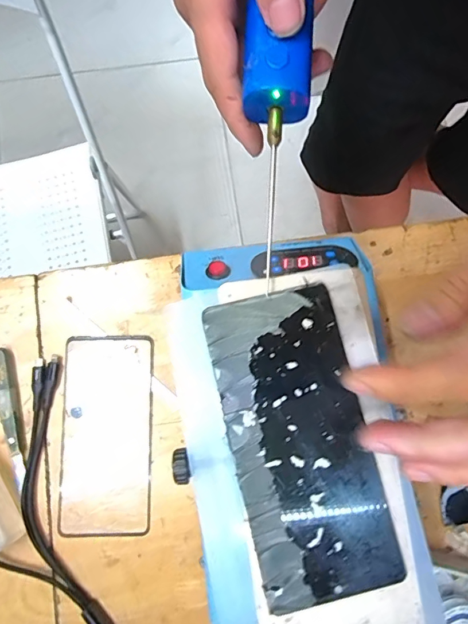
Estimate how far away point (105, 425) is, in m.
0.345
